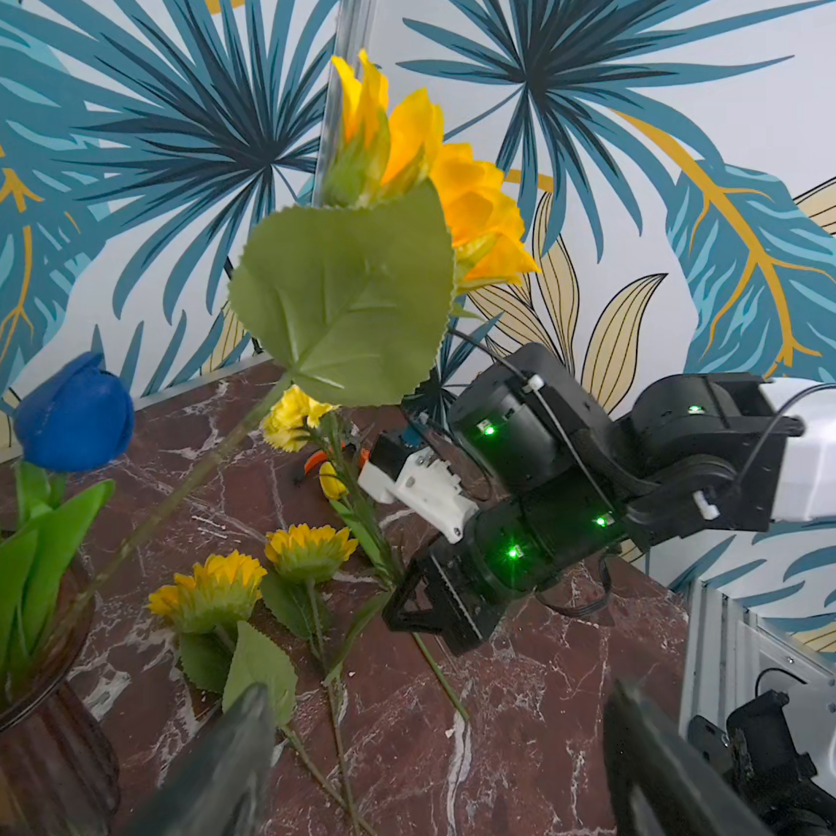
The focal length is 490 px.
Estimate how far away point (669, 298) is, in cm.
59.7
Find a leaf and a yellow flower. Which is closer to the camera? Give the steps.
Leaf: at (344, 279), depth ≈ 15.0 cm
Yellow flower: at (212, 598), depth ≈ 41.0 cm
Depths: 15.0 < 41.0
Answer: leaf
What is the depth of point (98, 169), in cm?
49.9
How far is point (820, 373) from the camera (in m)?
0.550
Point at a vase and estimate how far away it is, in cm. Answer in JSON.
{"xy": [12, 793], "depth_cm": 23.0}
